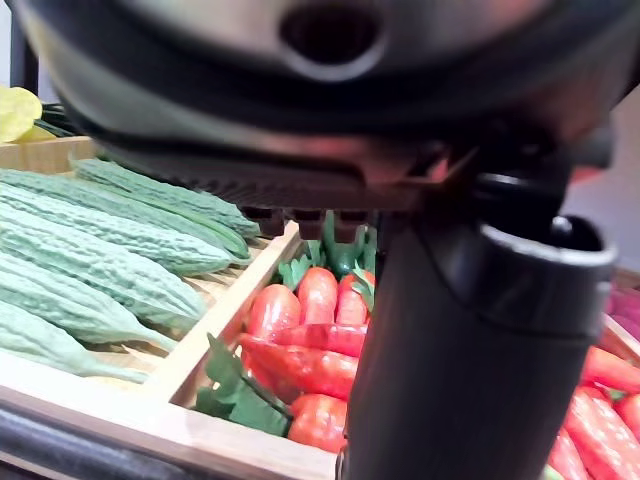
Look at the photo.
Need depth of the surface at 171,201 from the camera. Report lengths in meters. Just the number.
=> 0.345
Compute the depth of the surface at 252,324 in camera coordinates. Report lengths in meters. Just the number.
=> 0.231
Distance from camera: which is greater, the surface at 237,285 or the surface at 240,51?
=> surface at 237,285
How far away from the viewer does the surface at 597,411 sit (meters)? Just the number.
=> 0.234
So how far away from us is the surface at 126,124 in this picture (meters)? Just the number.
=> 0.046
